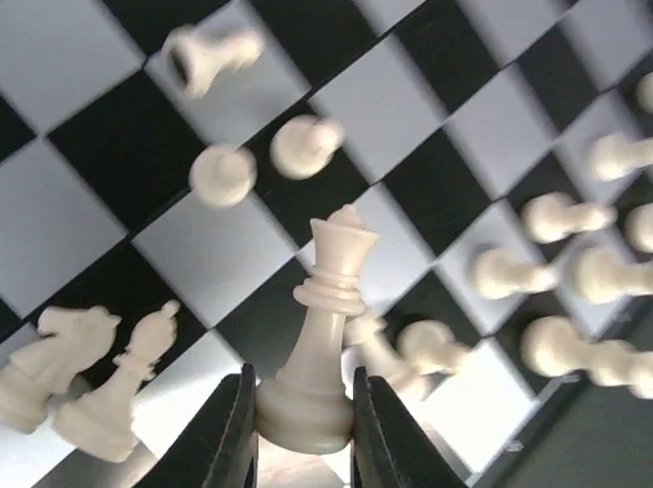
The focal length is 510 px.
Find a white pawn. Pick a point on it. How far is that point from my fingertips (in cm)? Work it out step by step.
Where the fingertips would meet: pixel (306, 401), depth ≈ 9.6 cm
White pawn: pixel (305, 145), depth ≈ 13.5 cm
Forward = object depth − fingertip depth = 13.5 − 9.6 = 3.9 cm
Right of the fingertips ≈ 0.0 cm
Down from the fingertips ≈ -5.5 cm
Total distance = √(forward² + right² + down²) = √(3.9² + 0.0² + (-5.5)²) = 6.7 cm
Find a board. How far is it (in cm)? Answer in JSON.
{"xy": [472, 45], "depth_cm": 16.2}
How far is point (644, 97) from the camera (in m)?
0.185
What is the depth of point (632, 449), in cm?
20.7
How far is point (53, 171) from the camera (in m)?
0.124
